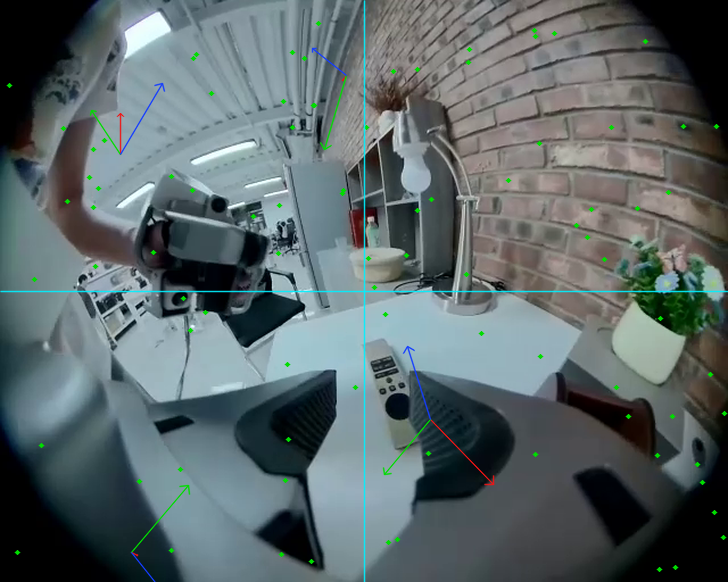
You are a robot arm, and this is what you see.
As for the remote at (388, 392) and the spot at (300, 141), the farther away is the spot at (300, 141).
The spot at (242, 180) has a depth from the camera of 3572 millimeters.
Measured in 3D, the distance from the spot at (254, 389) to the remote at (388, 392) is 186 millimeters.
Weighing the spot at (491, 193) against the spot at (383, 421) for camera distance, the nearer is the spot at (383, 421).
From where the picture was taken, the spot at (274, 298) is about 1287 millimeters away.
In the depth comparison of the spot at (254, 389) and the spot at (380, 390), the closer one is the spot at (254, 389).
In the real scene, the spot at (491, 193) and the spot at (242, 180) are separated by 5625 millimeters, point to point.
